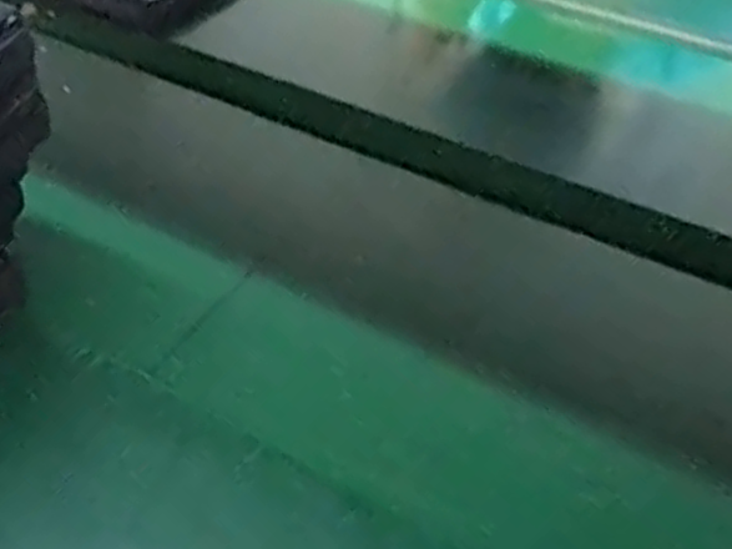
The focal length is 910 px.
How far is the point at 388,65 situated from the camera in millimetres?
1220

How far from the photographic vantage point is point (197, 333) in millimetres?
565

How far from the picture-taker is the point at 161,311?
566 millimetres

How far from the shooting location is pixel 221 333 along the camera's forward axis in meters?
0.569

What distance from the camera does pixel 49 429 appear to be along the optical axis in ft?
1.515

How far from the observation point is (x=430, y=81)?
128.5 cm

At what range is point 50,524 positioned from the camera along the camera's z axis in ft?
1.399
